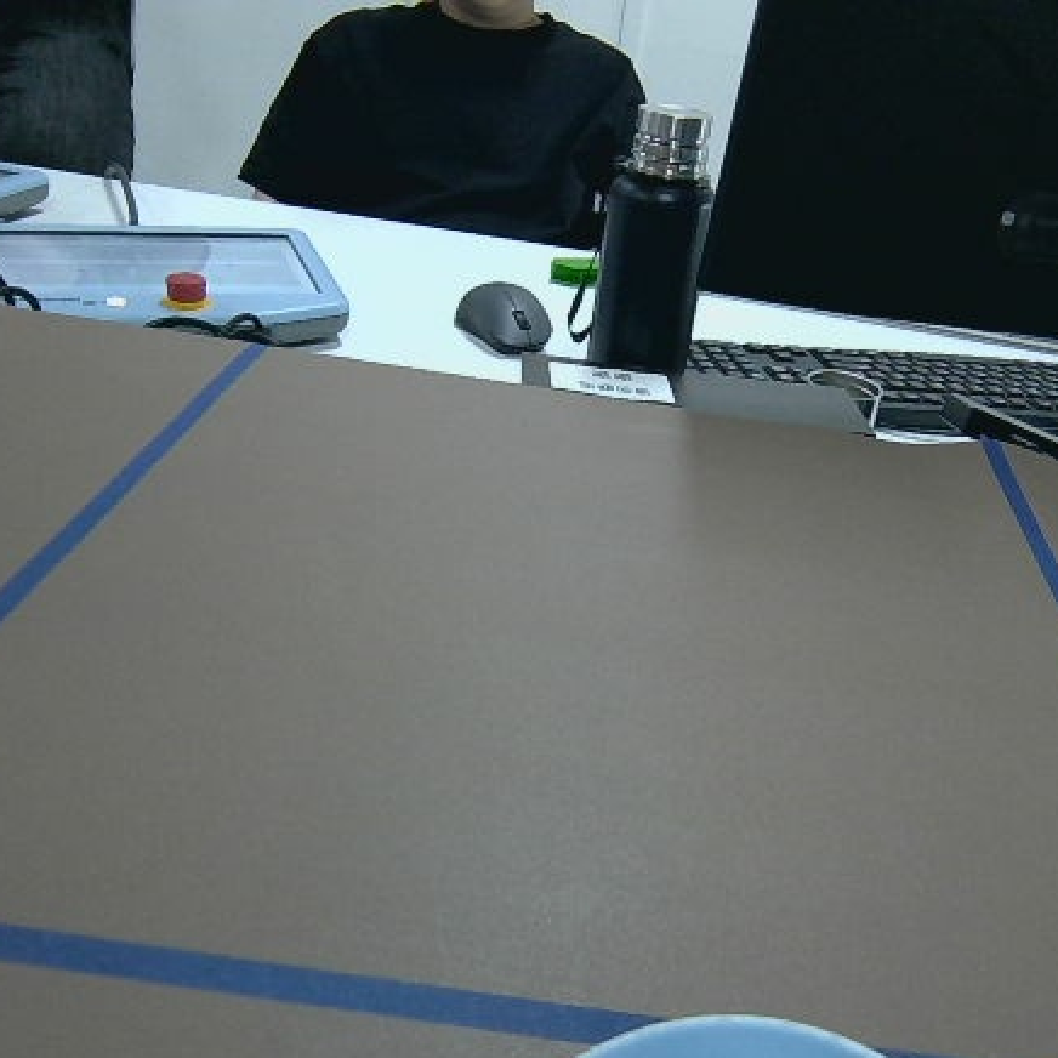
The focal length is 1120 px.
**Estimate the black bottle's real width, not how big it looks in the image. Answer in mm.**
62

